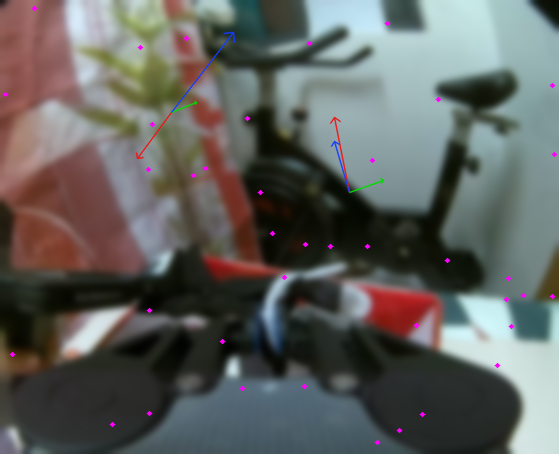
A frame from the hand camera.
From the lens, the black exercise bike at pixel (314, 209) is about 83.5 cm away.
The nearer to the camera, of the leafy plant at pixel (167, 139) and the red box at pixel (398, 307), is the red box.
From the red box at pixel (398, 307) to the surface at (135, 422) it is 23.2 cm.
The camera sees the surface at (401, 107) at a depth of 75.1 cm.
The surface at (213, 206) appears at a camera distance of 71.9 cm.
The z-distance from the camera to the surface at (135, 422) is 3.9 cm.
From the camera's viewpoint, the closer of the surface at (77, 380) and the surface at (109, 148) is the surface at (77, 380).
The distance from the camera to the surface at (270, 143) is 79.8 cm.
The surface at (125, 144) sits 46.8 cm from the camera.
